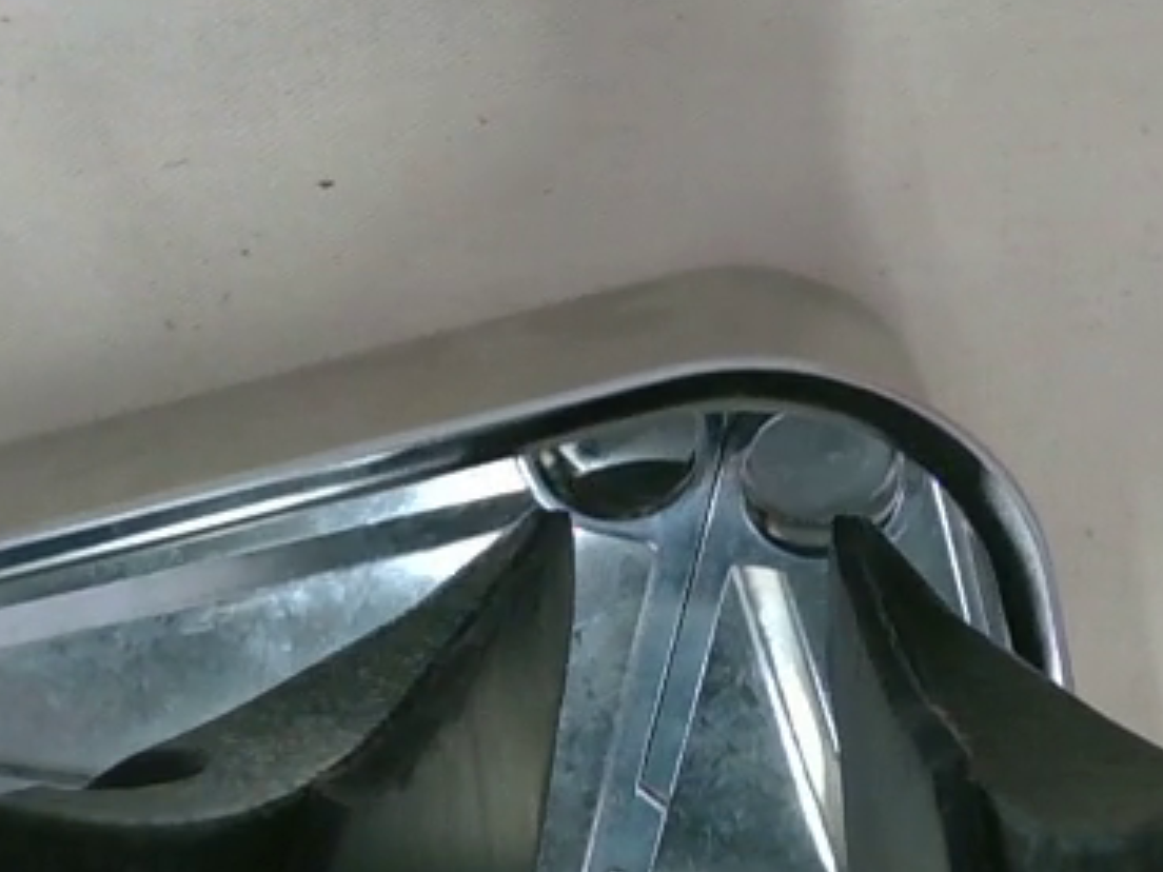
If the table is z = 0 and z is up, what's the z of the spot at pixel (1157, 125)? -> around 0 mm
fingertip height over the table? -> around 15 mm
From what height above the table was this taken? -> around 140 mm
